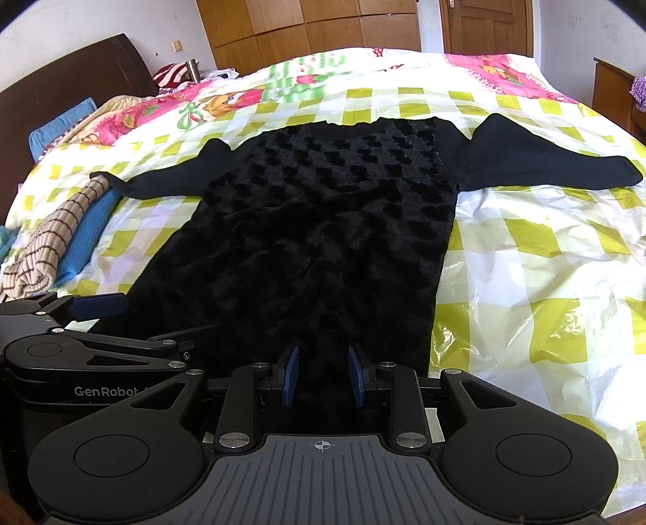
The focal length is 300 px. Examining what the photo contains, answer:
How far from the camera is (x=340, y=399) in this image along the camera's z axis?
188 millimetres

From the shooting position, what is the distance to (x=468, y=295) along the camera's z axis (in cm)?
22.5

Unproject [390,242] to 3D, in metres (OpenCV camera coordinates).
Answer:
(0.060, -0.034, 0.268)

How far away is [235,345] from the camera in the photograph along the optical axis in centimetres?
21.8

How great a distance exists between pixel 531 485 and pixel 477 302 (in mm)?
204

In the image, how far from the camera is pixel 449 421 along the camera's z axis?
0.07 m

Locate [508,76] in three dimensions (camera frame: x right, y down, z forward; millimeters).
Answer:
(580, -640, 651)

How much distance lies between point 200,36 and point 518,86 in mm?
2449

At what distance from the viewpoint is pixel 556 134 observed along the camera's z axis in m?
0.38

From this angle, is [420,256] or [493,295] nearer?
[493,295]

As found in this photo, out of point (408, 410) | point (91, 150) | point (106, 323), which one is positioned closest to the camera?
point (408, 410)

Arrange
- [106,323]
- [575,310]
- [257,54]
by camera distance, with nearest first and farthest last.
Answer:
[575,310] → [106,323] → [257,54]

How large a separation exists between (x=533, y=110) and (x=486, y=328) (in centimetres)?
58.0

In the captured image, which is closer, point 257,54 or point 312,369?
point 312,369

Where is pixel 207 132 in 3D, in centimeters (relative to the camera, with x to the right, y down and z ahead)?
(-28.1, -35.6, 62.6)

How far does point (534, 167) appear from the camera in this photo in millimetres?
307

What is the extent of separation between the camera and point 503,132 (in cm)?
31.6

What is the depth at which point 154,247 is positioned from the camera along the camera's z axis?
36.0 cm

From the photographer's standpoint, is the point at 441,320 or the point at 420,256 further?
the point at 420,256

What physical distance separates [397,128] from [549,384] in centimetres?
43.3

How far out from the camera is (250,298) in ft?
0.83

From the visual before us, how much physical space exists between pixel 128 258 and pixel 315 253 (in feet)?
0.91

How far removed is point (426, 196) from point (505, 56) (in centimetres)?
116.8
